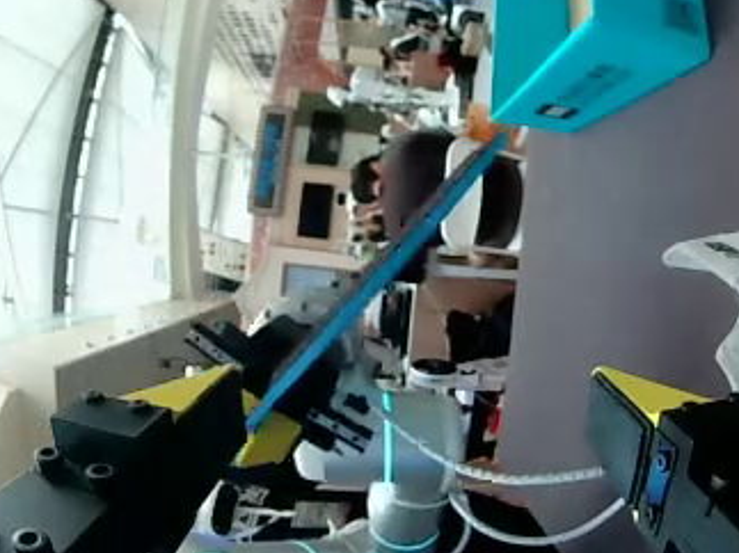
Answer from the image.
The spot at pixel 72,44 appears at a camera distance of 6.54 m.
The spot at pixel 392,58 and the spot at pixel 671,1 sit about 5.45 m from each other.
The spot at pixel 392,58 has a depth from the camera of 5.27 m.
The segment joining the spot at pixel 72,44 and the spot at pixel 72,170 has a length of 2.21 m.
The Euclidean distance from the spot at pixel 161,263 to the spot at pixel 140,65 measures 3.43 m.
The estimated depth of the spot at pixel 161,263 from the camera is 7.78 m.
From where the picture was taken, the spot at pixel 140,65 is about 7.04 m away.
Of the spot at pixel 193,122 and the spot at pixel 671,1, the shallower in depth is the spot at pixel 671,1.
